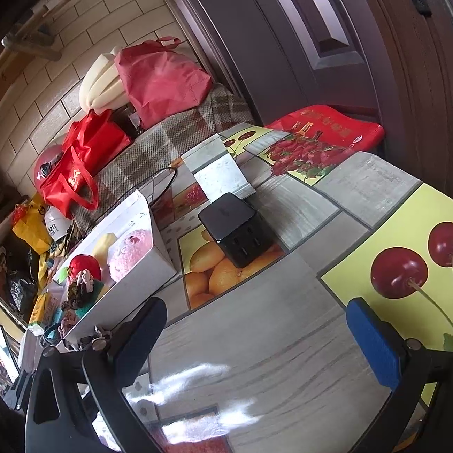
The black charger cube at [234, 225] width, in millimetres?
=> My estimate is 40 millimetres.
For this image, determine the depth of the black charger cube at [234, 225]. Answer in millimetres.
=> The camera is 167 millimetres from the black charger cube at [234, 225].
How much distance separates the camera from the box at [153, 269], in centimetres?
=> Estimated at 19.6 centimetres.
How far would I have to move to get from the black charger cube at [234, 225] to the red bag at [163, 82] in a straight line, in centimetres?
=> Close to 59.3 centimetres.
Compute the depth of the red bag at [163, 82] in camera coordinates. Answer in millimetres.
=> Estimated at 467 millimetres.
